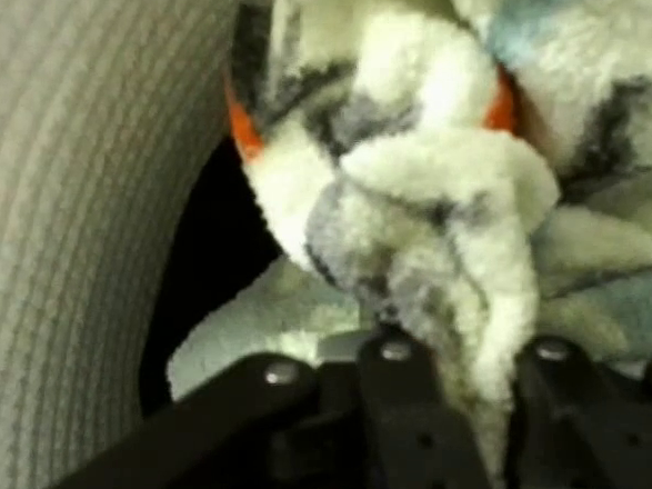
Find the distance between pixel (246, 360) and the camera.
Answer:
~12.3cm
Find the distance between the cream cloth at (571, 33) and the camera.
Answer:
~13.5cm
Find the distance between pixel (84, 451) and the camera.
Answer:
~28.9cm
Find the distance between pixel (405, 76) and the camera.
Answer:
~14.1cm
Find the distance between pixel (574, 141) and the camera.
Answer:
~14.2cm
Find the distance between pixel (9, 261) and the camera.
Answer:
~20.7cm
